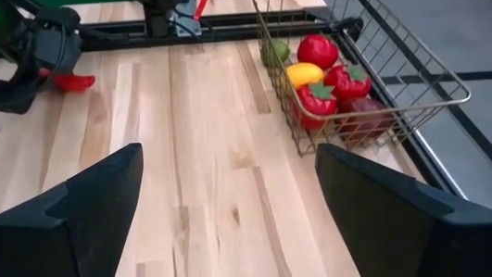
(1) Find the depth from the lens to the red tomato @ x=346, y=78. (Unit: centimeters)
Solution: ~47.1 centimeters.
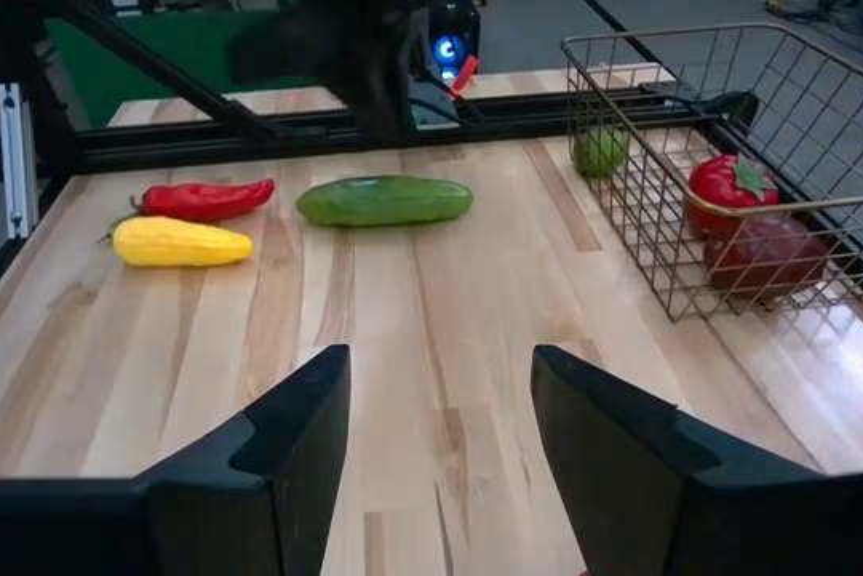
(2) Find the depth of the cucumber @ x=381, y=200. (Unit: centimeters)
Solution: ~47.2 centimeters.
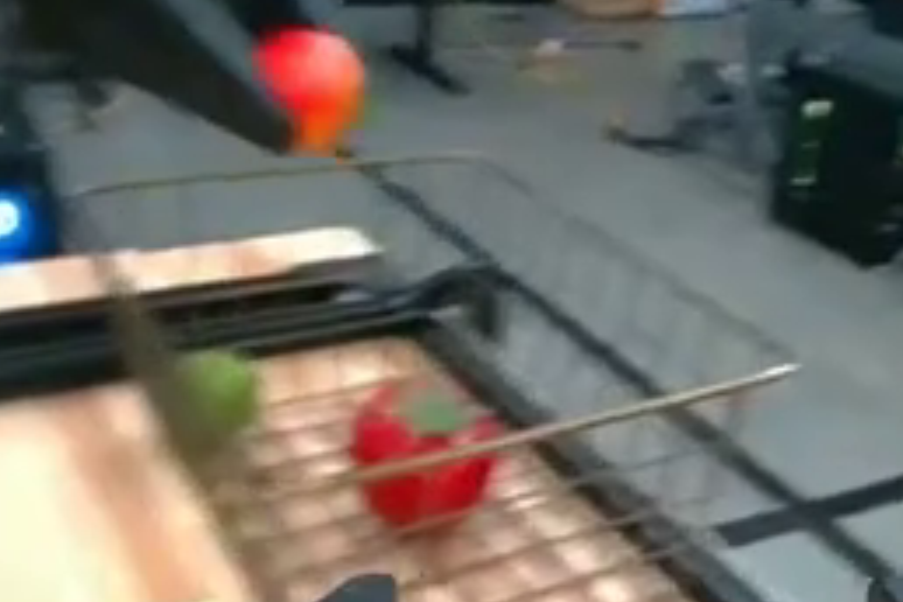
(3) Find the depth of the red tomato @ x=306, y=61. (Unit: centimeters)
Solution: ~30.7 centimeters.
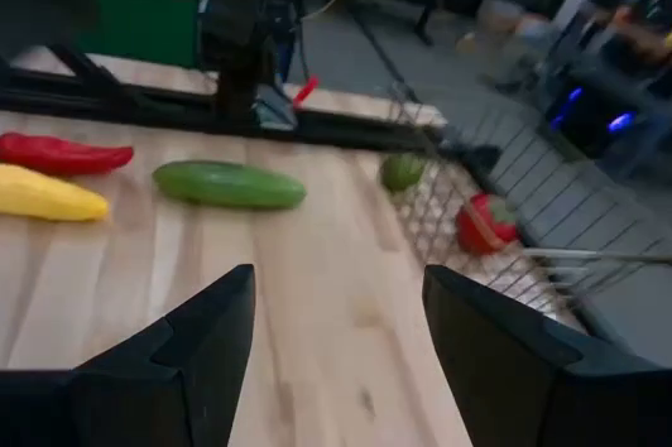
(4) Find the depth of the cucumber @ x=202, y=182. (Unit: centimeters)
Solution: ~42.6 centimeters.
